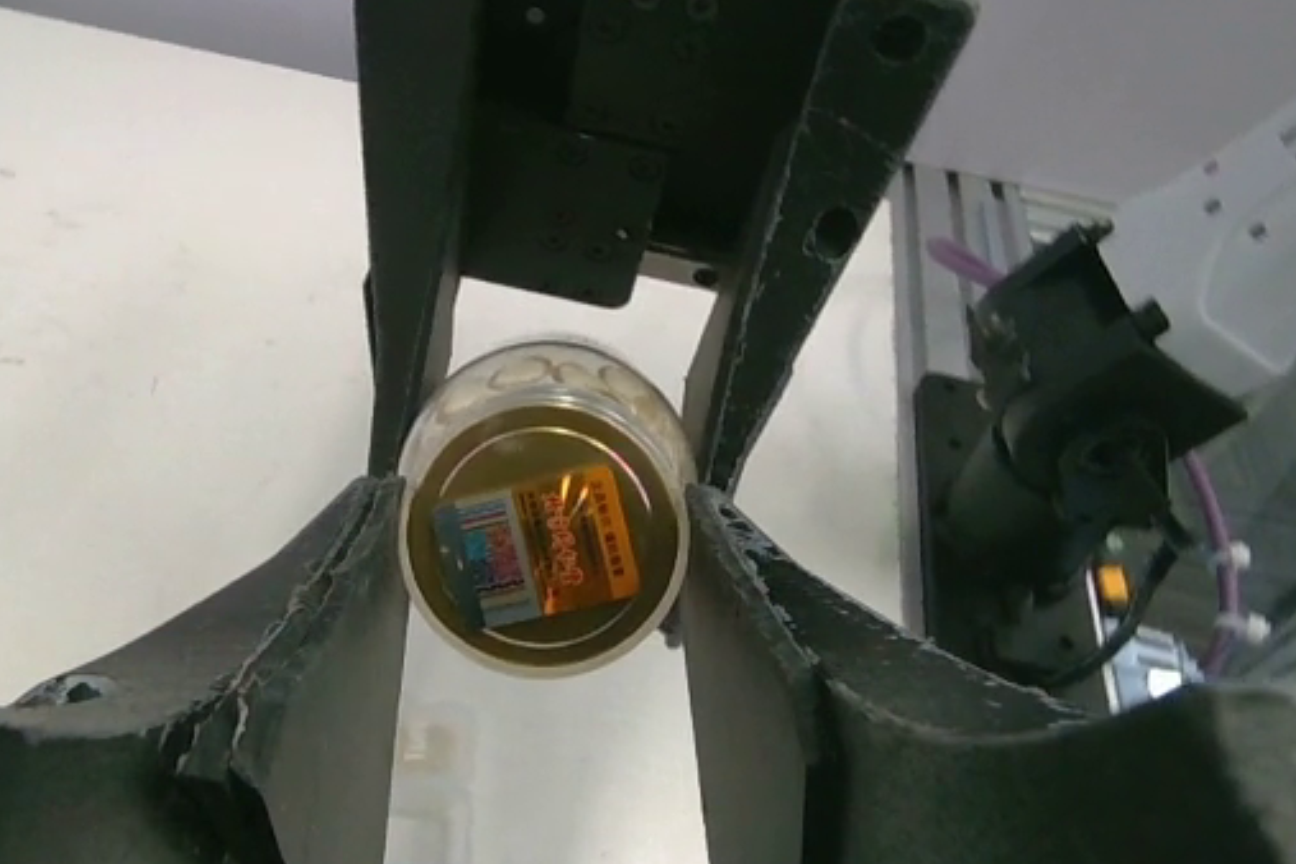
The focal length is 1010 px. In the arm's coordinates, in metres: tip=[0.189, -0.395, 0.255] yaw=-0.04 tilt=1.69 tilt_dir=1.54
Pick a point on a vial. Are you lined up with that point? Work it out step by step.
Vial: pixel (543, 463)
Going straight down, the gripper lands at: (548, 507)
Error right in the picture ≈ -0.002 m
Error up in the picture ≈ -0.005 m (measured parallel to the ground, though from here the point appears above the landing spot)
Picture right, in the arm's axes = (cos(yaw), sin(yaw)) = (cos(-0.04), sin(-0.04)) = (0.999, -0.040)
Picture up, in the arm's axes = (-sin(yaw), cos(yaw)) = (0.040, 0.999)
Move = error right · picture right + error up · picture up = -0.002 · (0.999, -0.040) + (-0.005) · (0.040, 0.999) = (-0.002, -0.005) m
Goal = tip + move = (0.189, -0.395) + (-0.002, -0.005) = (0.187, -0.400) m
Length of the move = √((-0.002)² + (-0.005)²) = 0.005 m
Lined up (within 0.02 m)? 0.005 < 0.02, so yes
